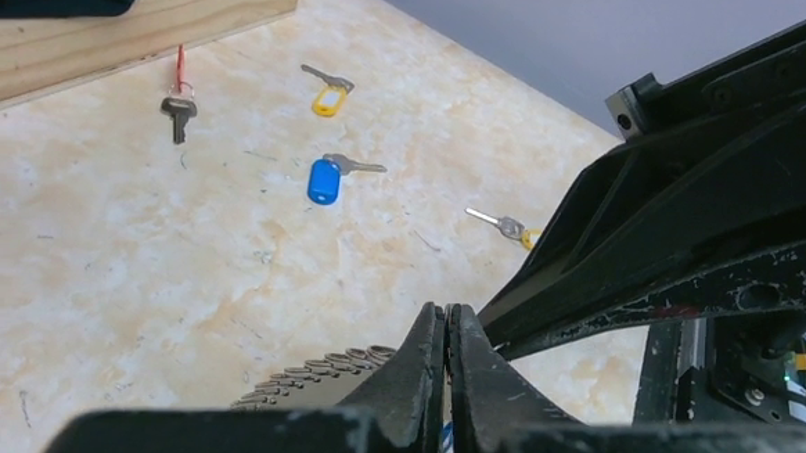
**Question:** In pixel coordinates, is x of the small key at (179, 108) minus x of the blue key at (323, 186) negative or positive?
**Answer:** negative

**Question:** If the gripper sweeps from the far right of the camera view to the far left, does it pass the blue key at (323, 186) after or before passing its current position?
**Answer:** after

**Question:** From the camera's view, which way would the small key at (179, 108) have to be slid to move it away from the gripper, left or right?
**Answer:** left

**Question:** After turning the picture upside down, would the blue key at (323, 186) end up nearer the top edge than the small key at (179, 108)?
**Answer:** yes

